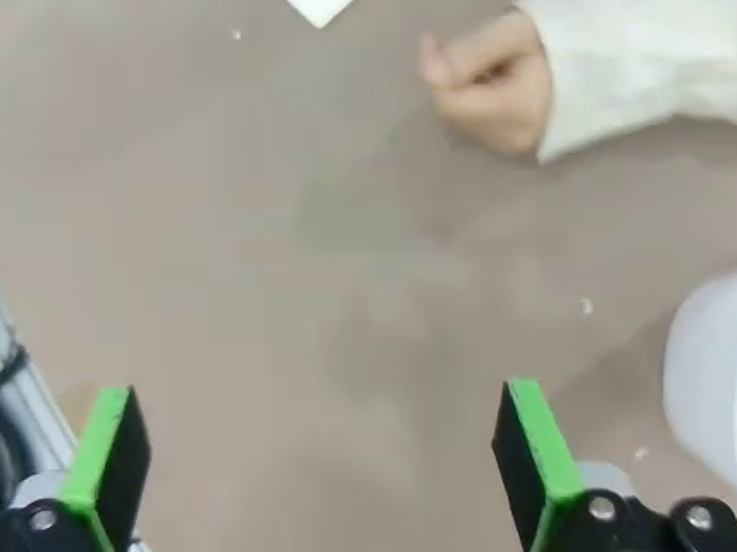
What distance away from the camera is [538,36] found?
301 millimetres

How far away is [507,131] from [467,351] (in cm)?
15.7

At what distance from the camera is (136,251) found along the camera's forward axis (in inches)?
18.15

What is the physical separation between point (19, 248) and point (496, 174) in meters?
0.396

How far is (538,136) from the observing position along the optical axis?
0.331 meters

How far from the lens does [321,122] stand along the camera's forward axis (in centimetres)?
43.9

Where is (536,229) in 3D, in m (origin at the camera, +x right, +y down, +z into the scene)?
(0.113, -0.031, 0.412)

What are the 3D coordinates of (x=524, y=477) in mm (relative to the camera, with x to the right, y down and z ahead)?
(32, 41, 121)

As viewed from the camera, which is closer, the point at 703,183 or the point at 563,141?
the point at 563,141

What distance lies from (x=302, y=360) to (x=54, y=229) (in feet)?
0.783

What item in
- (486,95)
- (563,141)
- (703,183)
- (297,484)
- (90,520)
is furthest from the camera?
(297,484)

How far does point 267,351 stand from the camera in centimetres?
44.2

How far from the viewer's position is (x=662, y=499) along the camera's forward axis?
39.2cm

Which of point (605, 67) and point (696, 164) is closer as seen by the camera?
point (605, 67)

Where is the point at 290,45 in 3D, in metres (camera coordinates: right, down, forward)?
(-0.059, -0.172, 0.444)

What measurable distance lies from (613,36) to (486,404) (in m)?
0.250

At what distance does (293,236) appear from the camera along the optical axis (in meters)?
0.440

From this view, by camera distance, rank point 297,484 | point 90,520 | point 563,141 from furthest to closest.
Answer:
point 297,484, point 563,141, point 90,520

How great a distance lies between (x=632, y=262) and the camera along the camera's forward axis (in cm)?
40.0

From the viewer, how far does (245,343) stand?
1.458ft

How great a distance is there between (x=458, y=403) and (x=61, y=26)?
0.461 meters

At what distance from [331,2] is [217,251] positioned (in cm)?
20.6

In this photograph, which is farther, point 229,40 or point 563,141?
point 229,40
